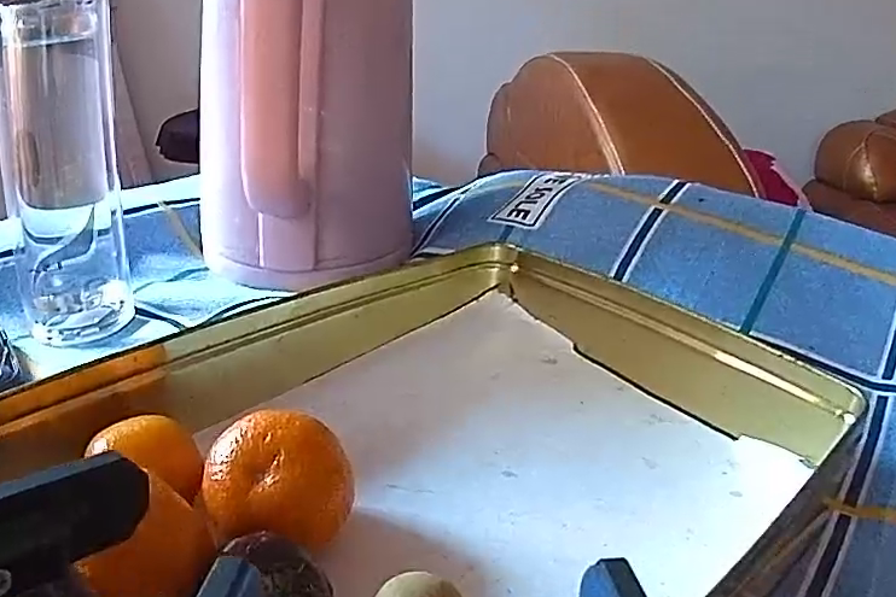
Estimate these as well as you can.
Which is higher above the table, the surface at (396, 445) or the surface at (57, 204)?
surface at (57, 204)
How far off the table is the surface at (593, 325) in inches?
0.7
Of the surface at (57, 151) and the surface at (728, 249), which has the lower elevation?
surface at (728, 249)
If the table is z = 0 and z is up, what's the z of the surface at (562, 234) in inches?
0.9
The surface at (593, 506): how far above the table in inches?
0.0
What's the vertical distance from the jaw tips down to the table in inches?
2.7
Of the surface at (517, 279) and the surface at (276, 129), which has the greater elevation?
surface at (276, 129)
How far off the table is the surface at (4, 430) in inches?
1.2
